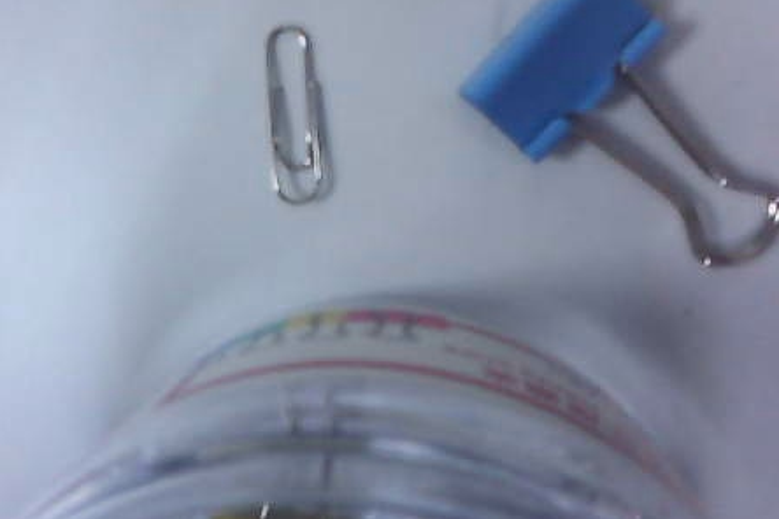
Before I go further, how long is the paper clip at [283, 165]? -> 28 mm
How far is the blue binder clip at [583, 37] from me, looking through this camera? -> 111 mm
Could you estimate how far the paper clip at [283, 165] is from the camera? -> 128 mm
